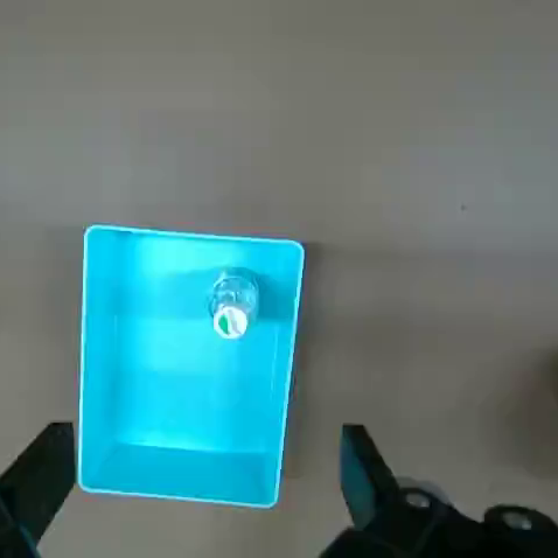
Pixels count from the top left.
Query: Am I, at my fingertips, closer than 8 inches to the lid at (230, 319)? Yes or no?
Result: no
